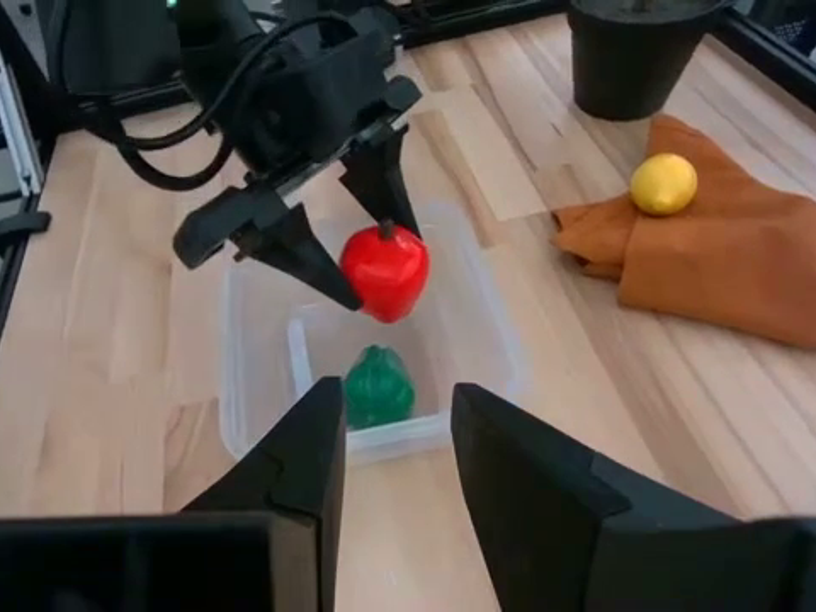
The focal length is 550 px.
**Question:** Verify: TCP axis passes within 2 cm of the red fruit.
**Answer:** no

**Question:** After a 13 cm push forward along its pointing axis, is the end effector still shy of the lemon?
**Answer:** yes

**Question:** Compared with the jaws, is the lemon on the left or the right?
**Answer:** right

